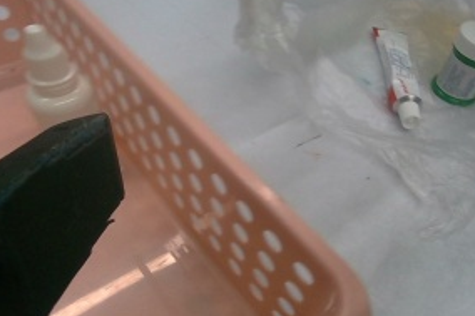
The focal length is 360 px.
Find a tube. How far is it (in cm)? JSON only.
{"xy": [393, 74], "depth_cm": 28.9}
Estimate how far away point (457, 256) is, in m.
0.209
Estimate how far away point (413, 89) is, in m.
0.277
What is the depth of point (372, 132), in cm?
26.1
